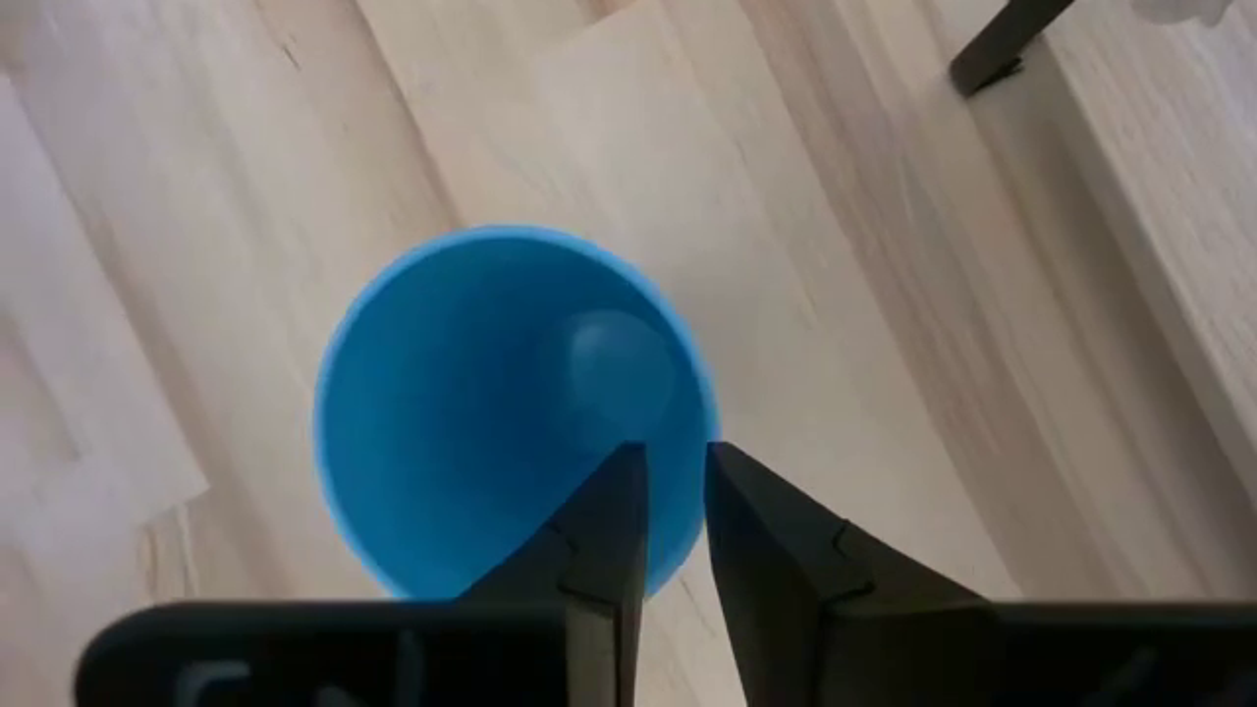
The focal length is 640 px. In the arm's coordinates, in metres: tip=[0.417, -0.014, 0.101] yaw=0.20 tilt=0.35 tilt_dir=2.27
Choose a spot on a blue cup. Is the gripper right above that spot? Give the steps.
Blue cup: at (513, 360)
Where the gripper would land: (710, 398)
Gap right in the image ≈ -0.060 m
Gap up in the image ≈ 0.013 m
Image right, in the arm's axes = (cos(yaw), sin(yaw)) = (cos(0.20), sin(0.20)) = (0.980, 0.199)
Image up, in the arm's axes = (-sin(yaw), cos(yaw)) = (-0.199, 0.980)
Move = gap right × image right + gap up × image up = -0.060 × (0.980, 0.199) + 0.013 × (-0.199, 0.980) = (-0.061, 0.001) m
New position = tip + move = (0.417, -0.014) + (-0.061, 0.001) = (0.356, -0.013) m
Distance to move = √((-0.061)² + 0.001²) = 0.061 m
Lined up (within 0.02 m)? 0.061 ≥ 0.02, so no
